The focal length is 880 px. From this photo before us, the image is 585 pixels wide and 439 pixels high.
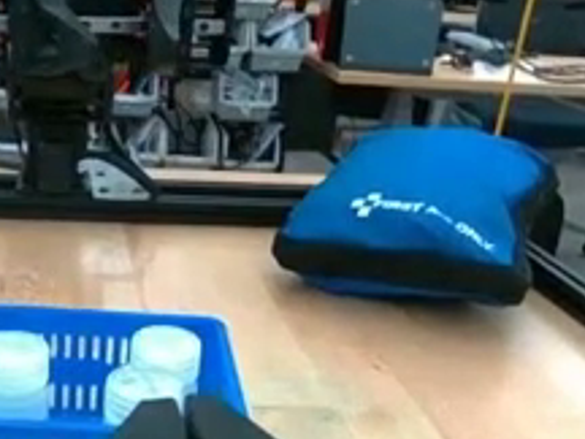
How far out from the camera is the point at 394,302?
0.645 metres

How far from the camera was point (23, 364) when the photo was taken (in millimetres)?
357

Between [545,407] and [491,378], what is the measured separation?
0.038 meters

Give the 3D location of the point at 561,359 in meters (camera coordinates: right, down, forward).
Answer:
(0.162, 0.088, 0.593)

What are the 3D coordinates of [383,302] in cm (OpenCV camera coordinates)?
(5.9, 5.8, 64.3)

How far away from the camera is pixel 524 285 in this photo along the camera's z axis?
609mm

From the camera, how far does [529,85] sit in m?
2.364

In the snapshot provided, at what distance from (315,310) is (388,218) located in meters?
0.077

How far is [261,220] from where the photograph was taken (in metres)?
0.772

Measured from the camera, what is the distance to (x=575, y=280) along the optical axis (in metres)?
0.694

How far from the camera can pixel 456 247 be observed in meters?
0.605

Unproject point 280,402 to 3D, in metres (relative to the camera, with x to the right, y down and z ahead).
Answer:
(-0.008, 0.098, 0.481)

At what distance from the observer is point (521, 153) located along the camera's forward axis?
739 mm

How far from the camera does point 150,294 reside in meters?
0.601

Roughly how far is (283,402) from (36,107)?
35.2 cm

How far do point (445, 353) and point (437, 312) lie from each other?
66 mm
